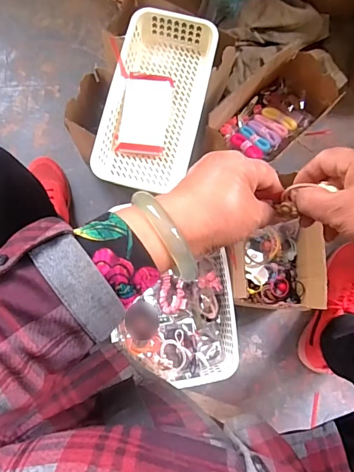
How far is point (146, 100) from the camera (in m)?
0.567
